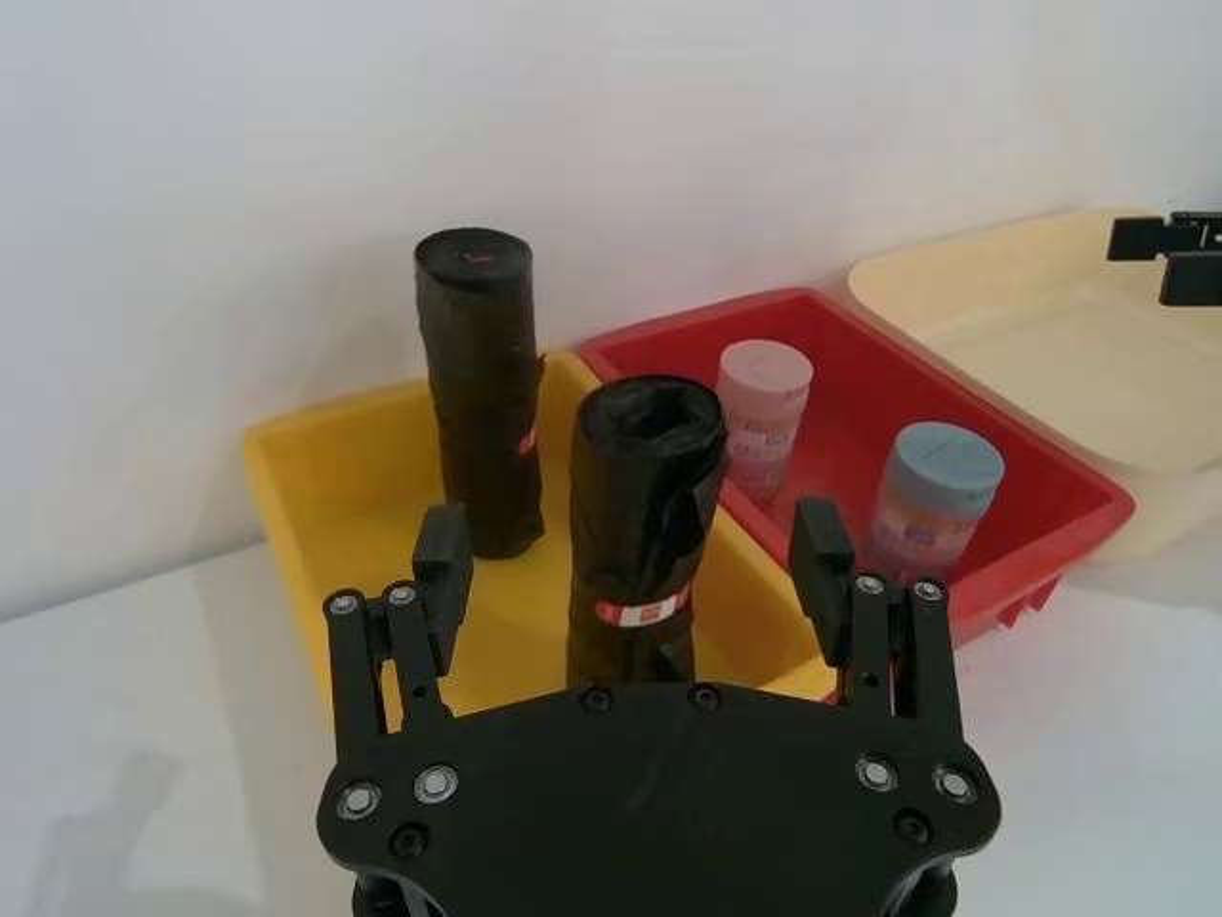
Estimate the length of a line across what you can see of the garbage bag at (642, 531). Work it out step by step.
Actual size ≈ 4.5 cm
Opposite edges: (572, 530), (710, 533)
Size in pixels = √((710 - 572)² + (533 - 530)²) = 138 px
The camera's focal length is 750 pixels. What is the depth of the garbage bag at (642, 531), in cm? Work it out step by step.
Distance = focal length · actual size / size in pixels = 750 · 4.5 / 138 = 24.5 cm
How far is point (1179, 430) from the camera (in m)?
0.54
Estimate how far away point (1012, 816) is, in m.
0.32
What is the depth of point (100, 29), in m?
0.24
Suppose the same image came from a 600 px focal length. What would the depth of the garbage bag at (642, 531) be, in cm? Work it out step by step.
Distance = focal length · actual size / size in pixels = 600 · 4.5 / 138 = 19.6 cm
